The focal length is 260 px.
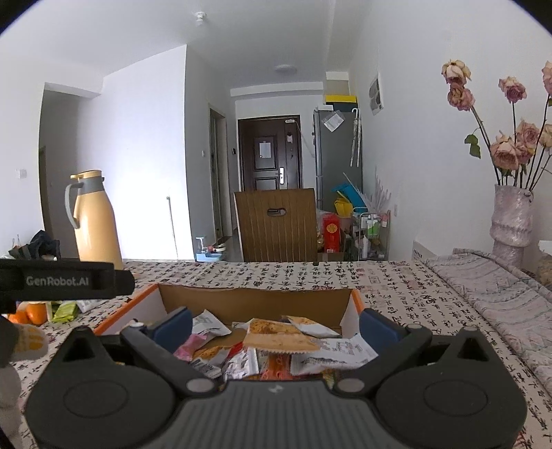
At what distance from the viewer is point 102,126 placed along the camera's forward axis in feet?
8.157

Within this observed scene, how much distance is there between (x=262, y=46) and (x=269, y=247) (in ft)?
9.132

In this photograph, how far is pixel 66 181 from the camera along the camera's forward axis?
2.741 meters

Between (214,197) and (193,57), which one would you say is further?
(214,197)

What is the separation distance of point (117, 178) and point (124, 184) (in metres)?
0.145

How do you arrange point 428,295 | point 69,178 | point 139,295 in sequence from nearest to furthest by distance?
point 139,295, point 428,295, point 69,178

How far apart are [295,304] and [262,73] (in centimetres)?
408.7

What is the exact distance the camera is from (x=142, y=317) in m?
0.350

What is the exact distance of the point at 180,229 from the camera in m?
2.791

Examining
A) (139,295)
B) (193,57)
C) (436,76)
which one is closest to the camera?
(139,295)

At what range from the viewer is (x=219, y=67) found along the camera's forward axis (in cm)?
297.4

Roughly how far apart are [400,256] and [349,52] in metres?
2.577

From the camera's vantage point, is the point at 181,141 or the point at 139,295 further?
the point at 181,141

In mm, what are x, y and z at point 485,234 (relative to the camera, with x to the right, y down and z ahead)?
(765, -54, 716)

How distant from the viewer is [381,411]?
0.146 ft

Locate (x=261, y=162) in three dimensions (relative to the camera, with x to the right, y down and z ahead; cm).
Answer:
(-29.3, -161.5, 459.5)

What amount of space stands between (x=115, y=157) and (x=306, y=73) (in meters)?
3.058

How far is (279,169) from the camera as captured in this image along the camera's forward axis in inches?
181.13

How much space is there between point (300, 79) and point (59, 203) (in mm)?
4369

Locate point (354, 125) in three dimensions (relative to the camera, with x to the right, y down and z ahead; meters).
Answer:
(0.909, -1.454, 2.676)

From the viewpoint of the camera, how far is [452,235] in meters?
0.971

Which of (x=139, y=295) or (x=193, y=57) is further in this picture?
(x=193, y=57)

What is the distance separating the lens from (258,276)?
1.983ft
